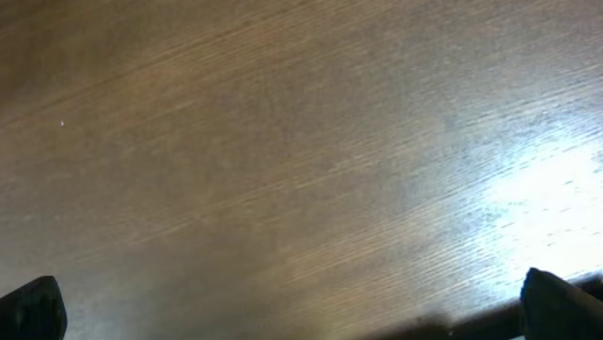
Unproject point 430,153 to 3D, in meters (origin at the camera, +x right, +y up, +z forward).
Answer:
(0.082, 0.011, 0.289)

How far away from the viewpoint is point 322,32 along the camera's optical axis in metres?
0.269

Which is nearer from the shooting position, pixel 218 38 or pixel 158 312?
pixel 218 38

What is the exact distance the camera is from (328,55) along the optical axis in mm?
272

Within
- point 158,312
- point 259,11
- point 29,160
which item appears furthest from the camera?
point 158,312

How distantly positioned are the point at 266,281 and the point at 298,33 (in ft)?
0.549

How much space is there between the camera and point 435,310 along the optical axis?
12.46 inches

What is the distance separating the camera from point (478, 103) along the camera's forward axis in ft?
0.923

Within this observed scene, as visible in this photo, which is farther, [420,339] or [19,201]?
[420,339]

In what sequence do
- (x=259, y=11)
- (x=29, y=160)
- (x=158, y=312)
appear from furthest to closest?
(x=158, y=312) > (x=29, y=160) > (x=259, y=11)

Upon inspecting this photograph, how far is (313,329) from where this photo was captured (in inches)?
12.56

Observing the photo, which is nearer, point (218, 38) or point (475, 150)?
point (218, 38)

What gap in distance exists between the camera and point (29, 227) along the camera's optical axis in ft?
0.976

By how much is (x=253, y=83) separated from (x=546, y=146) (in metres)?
0.191

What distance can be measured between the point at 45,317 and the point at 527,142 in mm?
283

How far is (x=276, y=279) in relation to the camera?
30.9 centimetres

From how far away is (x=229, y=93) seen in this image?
27.7 cm

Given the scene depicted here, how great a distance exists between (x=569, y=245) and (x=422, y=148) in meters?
0.120

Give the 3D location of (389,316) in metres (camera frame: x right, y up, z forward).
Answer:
(0.060, -0.100, 0.317)

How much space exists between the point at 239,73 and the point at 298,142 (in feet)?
0.190

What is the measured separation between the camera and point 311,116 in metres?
0.282

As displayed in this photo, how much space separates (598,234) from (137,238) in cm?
30.8

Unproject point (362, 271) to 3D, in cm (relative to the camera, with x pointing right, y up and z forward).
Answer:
(4.1, -6.8, 30.9)
